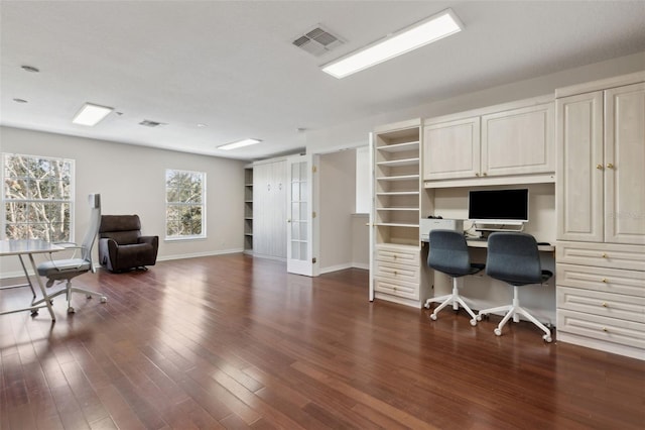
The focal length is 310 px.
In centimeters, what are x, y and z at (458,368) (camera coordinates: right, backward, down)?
(104, -235, 118)

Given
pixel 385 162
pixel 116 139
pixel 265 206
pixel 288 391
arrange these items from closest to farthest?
pixel 288 391, pixel 385 162, pixel 116 139, pixel 265 206

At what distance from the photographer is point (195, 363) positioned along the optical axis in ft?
7.89

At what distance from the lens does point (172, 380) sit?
2.17m

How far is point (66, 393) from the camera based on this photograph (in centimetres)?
202

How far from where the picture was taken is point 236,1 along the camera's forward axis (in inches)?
81.7

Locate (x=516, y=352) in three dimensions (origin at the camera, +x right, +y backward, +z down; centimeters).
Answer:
(166, -263, 118)

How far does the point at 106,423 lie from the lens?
173 centimetres

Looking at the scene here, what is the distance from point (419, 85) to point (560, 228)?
6.73 feet

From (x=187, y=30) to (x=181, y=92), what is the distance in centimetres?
144

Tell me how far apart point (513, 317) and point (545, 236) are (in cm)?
93

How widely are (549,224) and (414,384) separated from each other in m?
2.33

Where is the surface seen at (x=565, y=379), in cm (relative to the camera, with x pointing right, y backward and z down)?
(176, -221, 118)

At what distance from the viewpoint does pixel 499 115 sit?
3.25 metres

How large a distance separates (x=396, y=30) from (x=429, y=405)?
2.68 m

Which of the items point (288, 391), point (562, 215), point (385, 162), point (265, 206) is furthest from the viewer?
point (265, 206)

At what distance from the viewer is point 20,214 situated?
215 inches

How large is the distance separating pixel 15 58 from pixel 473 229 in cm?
502

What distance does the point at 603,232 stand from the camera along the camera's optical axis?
2.65 meters

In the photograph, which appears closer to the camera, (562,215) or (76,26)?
(76,26)

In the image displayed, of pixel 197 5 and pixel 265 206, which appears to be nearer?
pixel 197 5

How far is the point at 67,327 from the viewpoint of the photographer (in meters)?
3.14

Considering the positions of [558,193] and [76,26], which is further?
[558,193]
